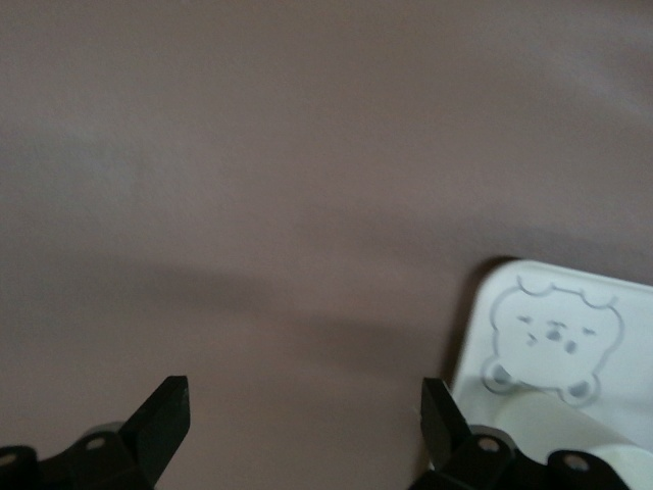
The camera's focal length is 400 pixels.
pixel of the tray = (551,337)
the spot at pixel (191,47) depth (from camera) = 25.9 centimeters
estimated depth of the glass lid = no glass lid visible
